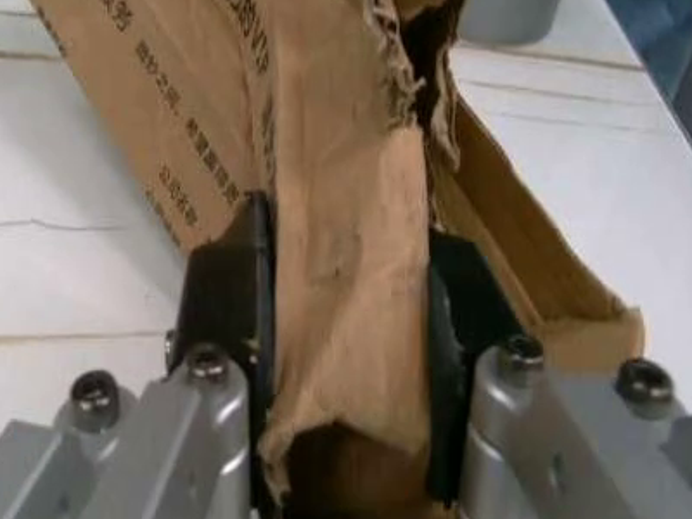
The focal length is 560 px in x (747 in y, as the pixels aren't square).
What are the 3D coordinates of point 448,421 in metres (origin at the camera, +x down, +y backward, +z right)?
(0.020, -0.098, 0.017)

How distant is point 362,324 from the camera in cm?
10.0

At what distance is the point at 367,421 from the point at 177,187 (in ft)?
0.276

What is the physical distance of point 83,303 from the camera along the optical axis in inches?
6.21

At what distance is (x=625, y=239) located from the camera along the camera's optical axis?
230mm

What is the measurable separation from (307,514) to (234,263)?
42 mm

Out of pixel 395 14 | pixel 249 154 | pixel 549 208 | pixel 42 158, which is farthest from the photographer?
pixel 549 208

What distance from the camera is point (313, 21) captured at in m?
0.132

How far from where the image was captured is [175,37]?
0.149 m

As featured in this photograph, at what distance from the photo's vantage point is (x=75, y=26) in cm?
15.9

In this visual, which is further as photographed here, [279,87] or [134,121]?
[134,121]

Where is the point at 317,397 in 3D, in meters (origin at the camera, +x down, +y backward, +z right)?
(0.017, -0.094, -0.005)

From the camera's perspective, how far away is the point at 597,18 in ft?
1.159

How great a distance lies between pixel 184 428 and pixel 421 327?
0.151ft

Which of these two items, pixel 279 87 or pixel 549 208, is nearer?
pixel 279 87

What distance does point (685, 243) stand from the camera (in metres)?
0.237

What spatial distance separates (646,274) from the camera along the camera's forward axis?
0.220 m

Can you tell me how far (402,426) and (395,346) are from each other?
0.010 m

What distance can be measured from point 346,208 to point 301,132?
21 millimetres

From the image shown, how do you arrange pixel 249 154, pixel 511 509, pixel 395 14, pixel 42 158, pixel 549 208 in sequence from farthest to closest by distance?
pixel 549 208 → pixel 42 158 → pixel 249 154 → pixel 395 14 → pixel 511 509

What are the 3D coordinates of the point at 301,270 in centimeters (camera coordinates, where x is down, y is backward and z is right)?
(0.2, -10.9, -0.9)

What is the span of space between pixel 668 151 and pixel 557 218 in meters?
0.083

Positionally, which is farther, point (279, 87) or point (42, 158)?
point (42, 158)
